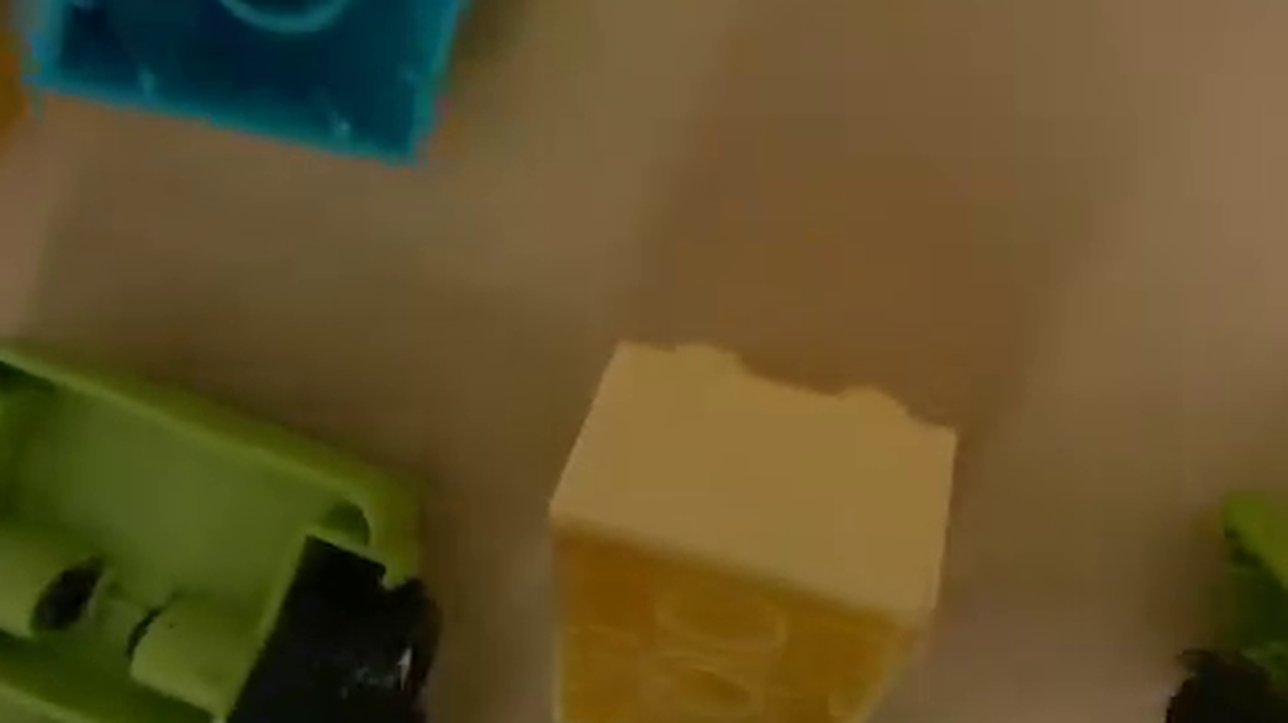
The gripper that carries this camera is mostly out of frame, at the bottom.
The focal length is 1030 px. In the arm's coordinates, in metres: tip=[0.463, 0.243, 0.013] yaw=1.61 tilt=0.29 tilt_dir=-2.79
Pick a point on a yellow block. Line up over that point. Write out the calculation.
Yellow block: pixel (748, 550)
Spot straight below the gripper: (788, 706)
Error right in the picture: about -0.003 m
Error up in the picture: about 0.018 m
Picture right, in the arm's axes = (cos(yaw), sin(yaw)) = (cos(1.61), sin(1.61)) = (-0.039, 0.999)
Picture up, in the arm's axes = (-sin(yaw), cos(yaw)) = (-0.999, -0.039)
Move = error right * picture right + error up * picture up = -0.003 * (-0.039, 0.999) + 0.018 * (-0.999, -0.039) = (-0.018, -0.004) m
Target = tip + move = (0.463, 0.243) + (-0.018, -0.004) = (0.445, 0.239) m
Distance to move = sqrt((-0.018)^2 + (-0.004)^2) = 0.018 m
Lined up before moving (within 0.02 m)? 0.018 < 0.02, so yes
